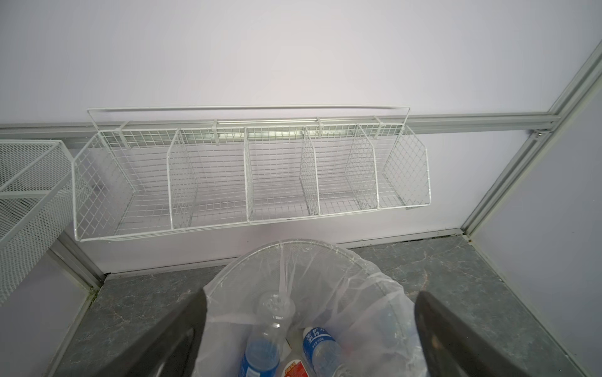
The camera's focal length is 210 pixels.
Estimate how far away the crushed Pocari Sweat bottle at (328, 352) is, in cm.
39.0
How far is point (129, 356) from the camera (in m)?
0.062
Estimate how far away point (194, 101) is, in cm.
36.8
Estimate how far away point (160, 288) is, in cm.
55.0
